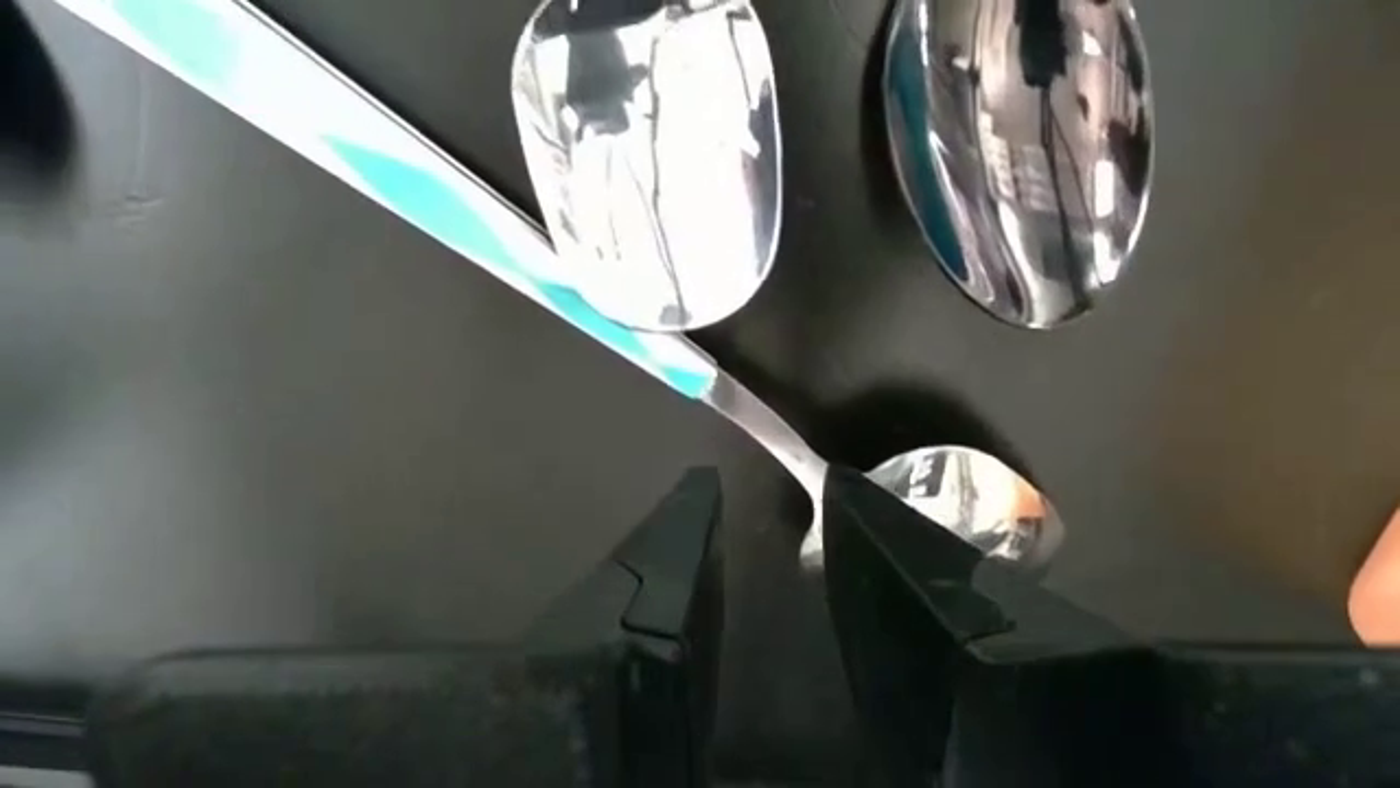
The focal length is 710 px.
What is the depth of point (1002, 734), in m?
0.053
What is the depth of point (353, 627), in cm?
16.0
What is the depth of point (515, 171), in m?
0.113
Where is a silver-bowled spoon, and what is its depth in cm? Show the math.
Position in the image: (1018, 90)
Edge pixels: (895, 164), (1151, 164)
Apparent span = 1151 - 895 = 256 px
Physical span ≈ 3.2 cm
Depth = focal length · physical span / apparent span = 710 · 3.2 / 256 = 8.9 cm
